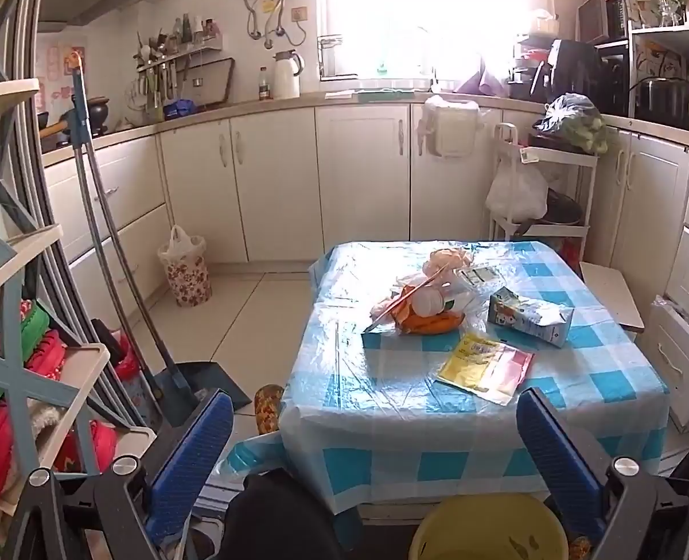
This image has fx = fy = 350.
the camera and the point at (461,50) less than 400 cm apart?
Yes

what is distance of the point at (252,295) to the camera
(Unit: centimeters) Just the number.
152.0

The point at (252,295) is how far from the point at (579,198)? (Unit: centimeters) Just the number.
148.1

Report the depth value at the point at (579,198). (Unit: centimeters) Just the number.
121.9

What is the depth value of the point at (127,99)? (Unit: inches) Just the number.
63.9

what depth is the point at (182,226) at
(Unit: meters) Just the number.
1.588

